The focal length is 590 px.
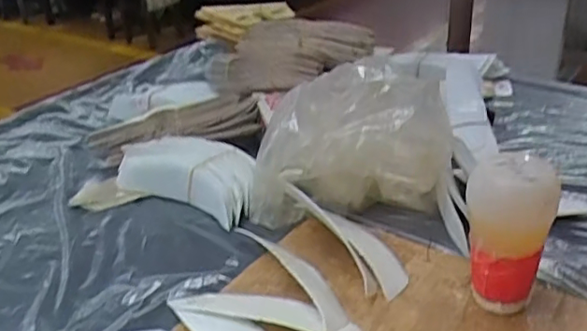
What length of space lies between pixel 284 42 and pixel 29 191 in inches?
15.02

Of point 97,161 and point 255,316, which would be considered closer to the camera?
point 255,316

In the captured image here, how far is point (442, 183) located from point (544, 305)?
0.159 metres

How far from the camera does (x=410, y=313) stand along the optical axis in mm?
492

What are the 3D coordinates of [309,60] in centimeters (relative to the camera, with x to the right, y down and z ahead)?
(2.1, -13.6, 77.0)

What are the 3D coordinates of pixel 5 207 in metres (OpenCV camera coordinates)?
(-0.331, 0.048, 0.683)

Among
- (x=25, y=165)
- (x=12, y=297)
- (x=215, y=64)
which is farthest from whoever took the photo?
(x=215, y=64)

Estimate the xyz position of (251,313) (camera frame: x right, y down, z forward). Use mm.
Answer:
(-34, 121, 485)

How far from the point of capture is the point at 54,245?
0.602m

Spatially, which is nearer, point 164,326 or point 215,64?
point 164,326

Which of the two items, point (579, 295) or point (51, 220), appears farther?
point (51, 220)

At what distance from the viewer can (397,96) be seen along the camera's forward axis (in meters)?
0.554

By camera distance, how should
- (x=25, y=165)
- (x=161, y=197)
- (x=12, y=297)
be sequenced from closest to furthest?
(x=12, y=297) → (x=161, y=197) → (x=25, y=165)

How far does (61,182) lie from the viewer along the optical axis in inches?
28.05

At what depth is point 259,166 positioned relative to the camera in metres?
0.593

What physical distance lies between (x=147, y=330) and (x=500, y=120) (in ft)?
1.860

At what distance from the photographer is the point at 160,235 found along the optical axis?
615mm

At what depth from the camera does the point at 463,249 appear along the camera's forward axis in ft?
1.871

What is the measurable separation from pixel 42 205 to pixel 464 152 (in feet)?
1.566

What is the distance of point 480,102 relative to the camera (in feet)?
2.699

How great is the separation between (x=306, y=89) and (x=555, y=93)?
0.490 meters

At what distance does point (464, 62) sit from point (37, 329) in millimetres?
700

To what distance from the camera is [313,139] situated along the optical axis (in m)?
0.561
